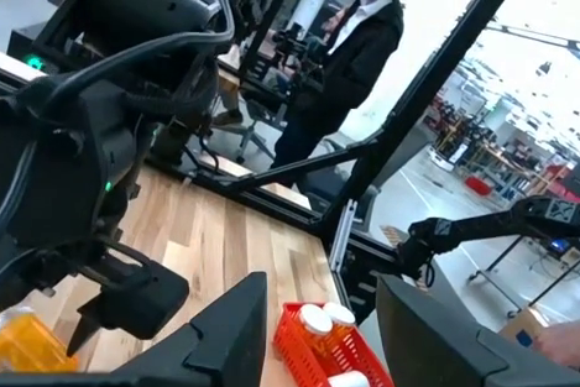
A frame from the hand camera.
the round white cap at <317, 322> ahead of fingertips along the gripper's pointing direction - 33.5 cm
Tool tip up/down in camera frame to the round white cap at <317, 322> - Down
